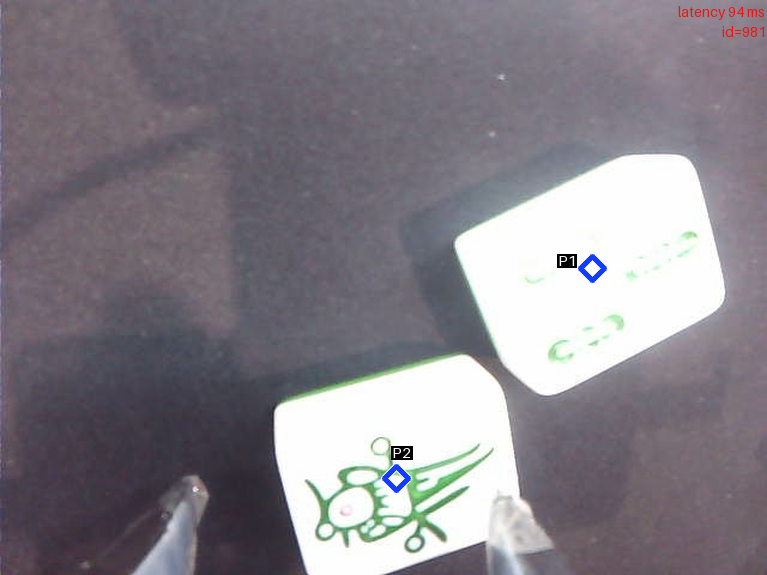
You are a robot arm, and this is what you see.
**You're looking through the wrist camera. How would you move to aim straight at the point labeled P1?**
Right by 4.6cm and up by 3.3cm

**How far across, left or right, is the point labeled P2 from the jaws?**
Right by 1.0cm

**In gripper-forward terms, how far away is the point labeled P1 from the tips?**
2.7cm

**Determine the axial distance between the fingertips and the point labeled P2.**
0.8cm

